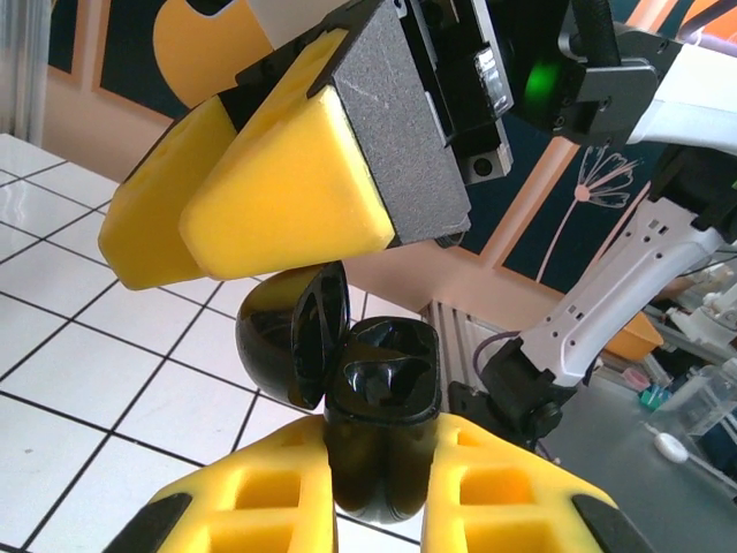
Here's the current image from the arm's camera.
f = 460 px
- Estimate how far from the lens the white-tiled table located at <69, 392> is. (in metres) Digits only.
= 0.391
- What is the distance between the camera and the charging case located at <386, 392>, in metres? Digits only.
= 0.085
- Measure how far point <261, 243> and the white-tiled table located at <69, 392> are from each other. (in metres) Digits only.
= 0.399
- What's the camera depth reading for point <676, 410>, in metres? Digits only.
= 0.772
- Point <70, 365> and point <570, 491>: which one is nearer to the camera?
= point <570, 491>
